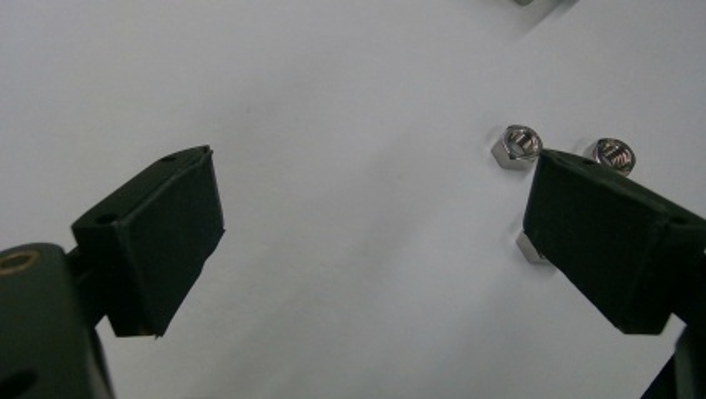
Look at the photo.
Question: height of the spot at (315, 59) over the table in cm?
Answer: Approximately 0.0 cm.

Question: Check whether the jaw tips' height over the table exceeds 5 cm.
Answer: Yes.

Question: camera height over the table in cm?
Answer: Approximately 17.2 cm.

